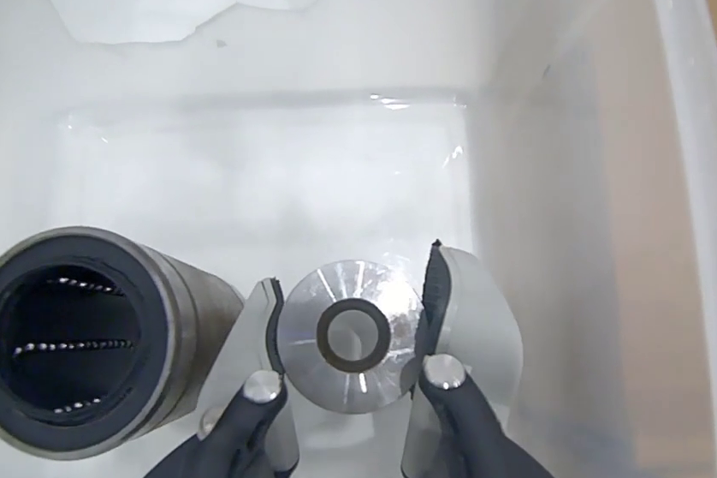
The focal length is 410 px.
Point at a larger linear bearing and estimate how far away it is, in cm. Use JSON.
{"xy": [175, 324], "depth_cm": 8.7}
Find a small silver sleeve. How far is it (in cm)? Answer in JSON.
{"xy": [387, 313], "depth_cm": 10.8}
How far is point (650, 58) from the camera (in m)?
0.07
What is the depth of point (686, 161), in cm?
6.8
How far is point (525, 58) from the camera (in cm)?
12.8
